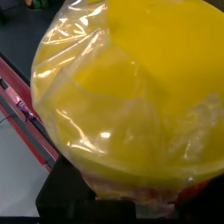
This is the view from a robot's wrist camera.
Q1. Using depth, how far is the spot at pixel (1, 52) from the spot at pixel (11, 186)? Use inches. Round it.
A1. 38 inches

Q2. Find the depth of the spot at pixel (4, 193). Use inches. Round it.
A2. Roughly 45 inches from the viewpoint.

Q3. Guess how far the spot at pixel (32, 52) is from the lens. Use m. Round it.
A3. It's 0.43 meters away.

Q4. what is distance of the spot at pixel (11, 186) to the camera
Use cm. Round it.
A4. Close to 115 centimeters.

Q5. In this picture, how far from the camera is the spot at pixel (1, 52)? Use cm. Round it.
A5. The depth is 44 centimeters.

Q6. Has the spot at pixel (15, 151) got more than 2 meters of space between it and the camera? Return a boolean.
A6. False

